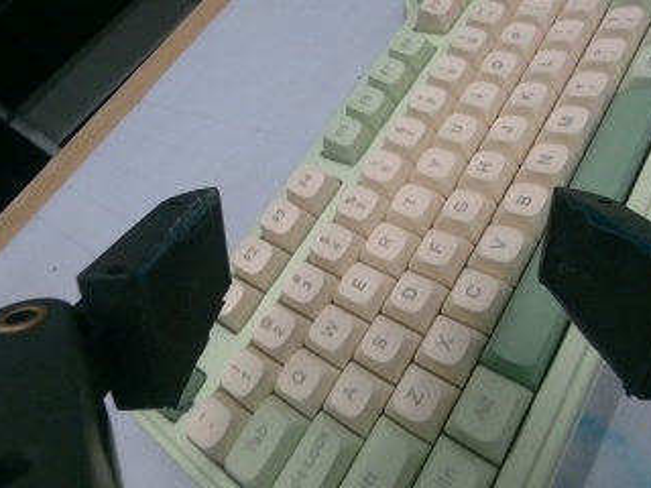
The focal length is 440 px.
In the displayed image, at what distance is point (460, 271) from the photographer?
0.15 m

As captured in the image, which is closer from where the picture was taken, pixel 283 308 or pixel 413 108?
pixel 283 308

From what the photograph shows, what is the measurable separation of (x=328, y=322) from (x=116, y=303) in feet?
0.30

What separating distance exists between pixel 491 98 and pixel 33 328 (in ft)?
0.56

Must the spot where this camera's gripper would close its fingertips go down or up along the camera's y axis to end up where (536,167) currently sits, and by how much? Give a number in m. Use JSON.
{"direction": "up", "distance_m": 0.023}

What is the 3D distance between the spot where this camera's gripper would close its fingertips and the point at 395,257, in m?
0.05

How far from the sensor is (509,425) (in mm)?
118

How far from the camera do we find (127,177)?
0.33 m

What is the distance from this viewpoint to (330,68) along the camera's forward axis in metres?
0.29

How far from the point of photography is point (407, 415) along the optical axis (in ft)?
0.42

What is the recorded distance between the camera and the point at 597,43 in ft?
0.55

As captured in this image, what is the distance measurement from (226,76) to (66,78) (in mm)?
1388

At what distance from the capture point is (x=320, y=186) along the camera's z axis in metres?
0.18

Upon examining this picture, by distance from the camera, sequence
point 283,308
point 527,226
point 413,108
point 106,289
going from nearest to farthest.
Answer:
point 106,289
point 527,226
point 283,308
point 413,108

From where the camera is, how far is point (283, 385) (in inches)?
5.87

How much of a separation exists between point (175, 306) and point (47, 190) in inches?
15.13

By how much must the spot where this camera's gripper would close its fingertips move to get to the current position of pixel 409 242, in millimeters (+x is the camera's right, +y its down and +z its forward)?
(17, 4, 53)

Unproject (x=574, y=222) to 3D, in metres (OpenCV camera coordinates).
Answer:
(0.051, -0.004, 0.086)

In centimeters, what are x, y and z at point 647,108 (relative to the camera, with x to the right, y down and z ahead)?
(11.4, -4.8, 14.6)

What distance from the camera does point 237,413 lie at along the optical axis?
15.2 centimetres

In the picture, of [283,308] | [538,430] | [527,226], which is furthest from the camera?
[283,308]

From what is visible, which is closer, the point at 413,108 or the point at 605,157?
the point at 605,157

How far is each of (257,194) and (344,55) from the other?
0.375 feet

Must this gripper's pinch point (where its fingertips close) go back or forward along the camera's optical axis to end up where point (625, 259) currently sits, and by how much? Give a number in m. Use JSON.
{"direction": "back", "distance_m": 0.033}

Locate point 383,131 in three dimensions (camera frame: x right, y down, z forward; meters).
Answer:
(0.026, -0.050, 0.194)

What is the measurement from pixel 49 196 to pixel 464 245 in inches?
14.53

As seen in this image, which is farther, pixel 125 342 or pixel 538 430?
pixel 538 430
